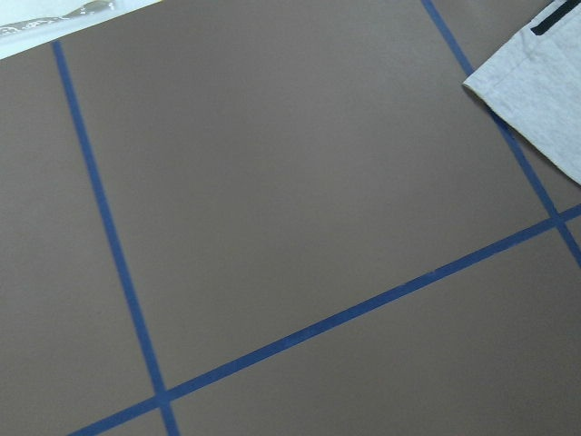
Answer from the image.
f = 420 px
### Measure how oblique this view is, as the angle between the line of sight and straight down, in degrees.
Around 15 deg

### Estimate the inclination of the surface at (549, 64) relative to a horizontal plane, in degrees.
Around 1 deg

